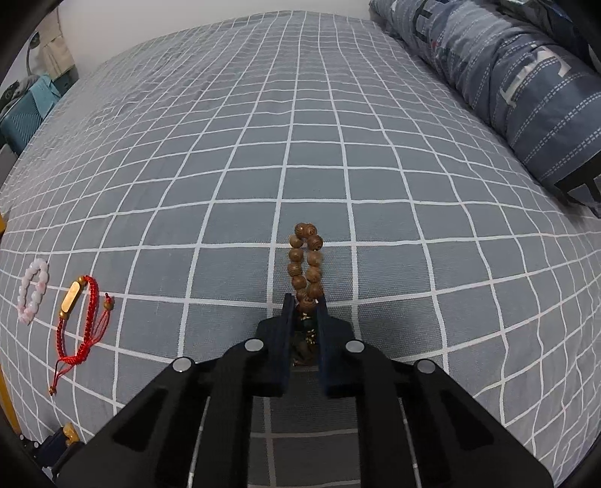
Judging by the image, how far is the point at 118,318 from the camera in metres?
0.107

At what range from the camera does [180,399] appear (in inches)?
1.85

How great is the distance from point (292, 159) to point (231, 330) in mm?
139

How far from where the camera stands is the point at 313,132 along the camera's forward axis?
0.681 ft

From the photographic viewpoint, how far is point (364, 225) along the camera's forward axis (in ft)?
0.485

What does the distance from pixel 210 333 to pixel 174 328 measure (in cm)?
2.3

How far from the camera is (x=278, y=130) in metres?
0.210

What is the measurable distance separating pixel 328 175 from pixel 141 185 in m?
0.169

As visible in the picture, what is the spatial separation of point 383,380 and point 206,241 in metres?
0.127

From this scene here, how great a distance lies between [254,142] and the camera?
0.649 feet

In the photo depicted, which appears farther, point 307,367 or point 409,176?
point 409,176

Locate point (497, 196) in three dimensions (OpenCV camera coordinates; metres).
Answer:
(0.188, -0.047, 0.167)

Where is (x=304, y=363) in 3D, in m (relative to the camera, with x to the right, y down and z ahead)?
(-0.001, 0.059, 0.104)

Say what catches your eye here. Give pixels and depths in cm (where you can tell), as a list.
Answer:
- brown wooden bracelet [306, 263]
- grey checked bed sheet [338, 131]: 20.9 cm

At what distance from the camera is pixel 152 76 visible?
0.362 m

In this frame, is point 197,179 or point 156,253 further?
point 197,179

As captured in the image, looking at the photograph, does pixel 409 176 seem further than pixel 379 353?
Yes

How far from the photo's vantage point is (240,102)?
9.90 inches
